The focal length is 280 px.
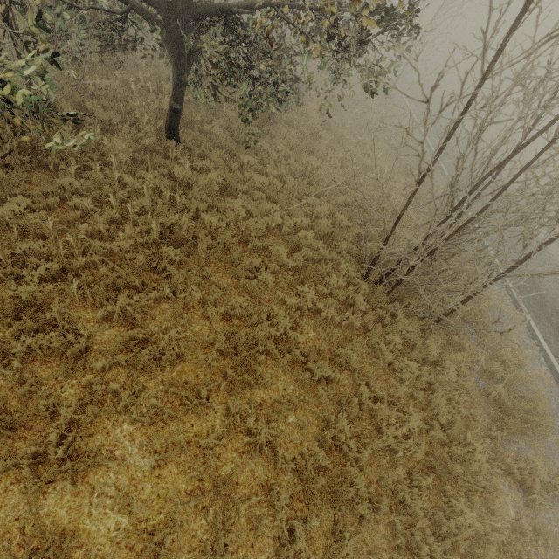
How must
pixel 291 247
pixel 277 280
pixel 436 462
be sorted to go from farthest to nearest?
pixel 291 247 → pixel 277 280 → pixel 436 462

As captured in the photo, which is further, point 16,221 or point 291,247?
point 291,247

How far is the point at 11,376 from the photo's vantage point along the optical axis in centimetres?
434

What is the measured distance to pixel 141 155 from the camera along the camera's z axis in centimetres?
827

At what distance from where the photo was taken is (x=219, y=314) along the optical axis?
6352 mm

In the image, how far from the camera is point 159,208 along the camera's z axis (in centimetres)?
700

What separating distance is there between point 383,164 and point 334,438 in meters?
12.5

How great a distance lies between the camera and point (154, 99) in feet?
31.2

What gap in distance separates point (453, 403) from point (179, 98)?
35.5 ft

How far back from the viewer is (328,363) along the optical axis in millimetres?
6102

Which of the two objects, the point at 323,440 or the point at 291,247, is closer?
the point at 323,440

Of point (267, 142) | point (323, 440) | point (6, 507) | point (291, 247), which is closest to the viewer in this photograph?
point (6, 507)

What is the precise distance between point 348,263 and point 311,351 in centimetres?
359

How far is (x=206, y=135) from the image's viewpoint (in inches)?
422

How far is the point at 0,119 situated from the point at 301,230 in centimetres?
702

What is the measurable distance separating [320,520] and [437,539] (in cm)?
214

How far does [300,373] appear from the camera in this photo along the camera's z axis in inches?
233

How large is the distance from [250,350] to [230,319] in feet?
3.02

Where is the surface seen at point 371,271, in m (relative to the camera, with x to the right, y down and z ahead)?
(2.73, -0.25, 8.27)

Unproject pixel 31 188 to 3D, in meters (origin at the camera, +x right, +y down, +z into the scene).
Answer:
(-5.91, -2.17, 6.65)

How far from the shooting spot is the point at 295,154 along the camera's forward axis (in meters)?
11.6

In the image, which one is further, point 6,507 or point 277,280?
point 277,280

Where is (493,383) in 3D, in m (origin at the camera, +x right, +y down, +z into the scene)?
(5.92, 2.88, 7.72)
